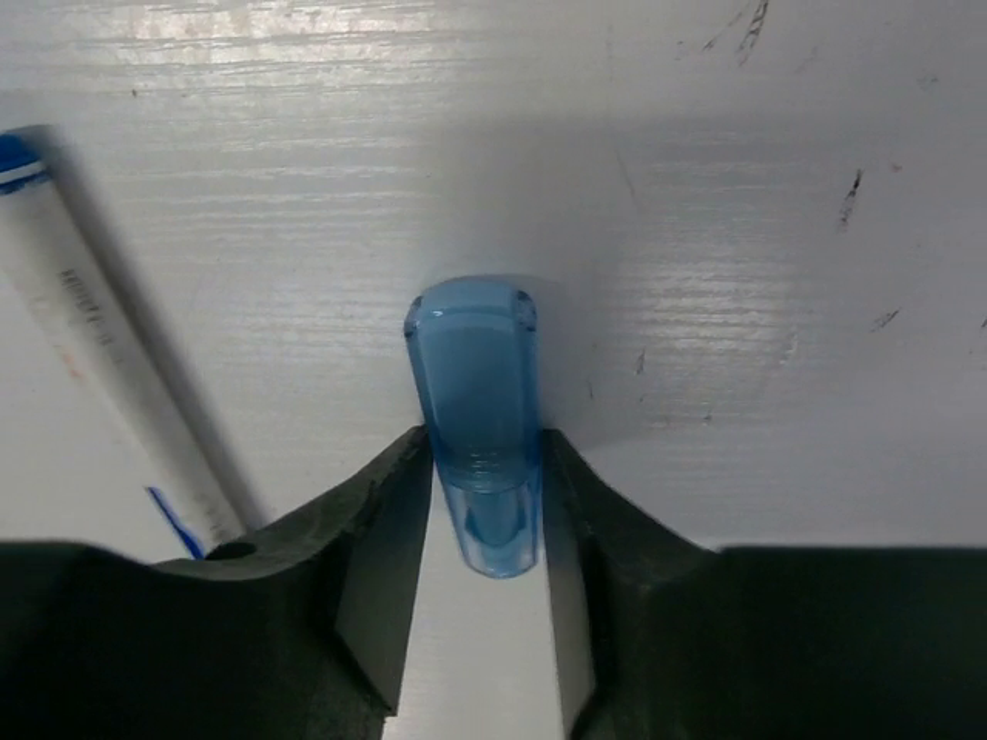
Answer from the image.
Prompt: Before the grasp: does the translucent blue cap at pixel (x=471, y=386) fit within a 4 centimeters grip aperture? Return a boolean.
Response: true

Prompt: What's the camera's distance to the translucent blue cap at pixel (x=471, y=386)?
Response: ~0.12 meters

